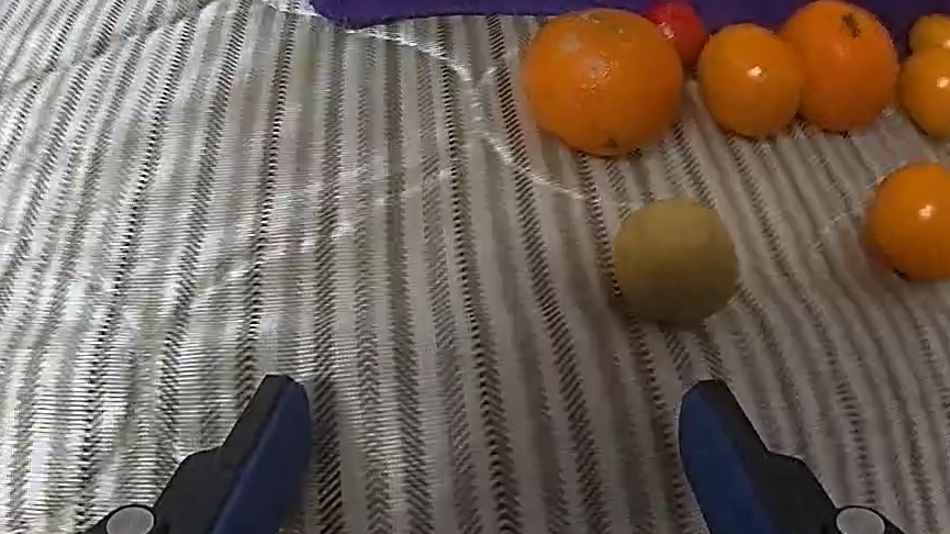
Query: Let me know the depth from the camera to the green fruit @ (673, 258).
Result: 0.133 metres
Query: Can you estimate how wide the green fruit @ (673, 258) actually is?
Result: 0.026 metres
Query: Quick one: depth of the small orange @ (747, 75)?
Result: 0.173 metres
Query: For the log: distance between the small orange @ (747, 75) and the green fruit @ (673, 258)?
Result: 0.070 metres
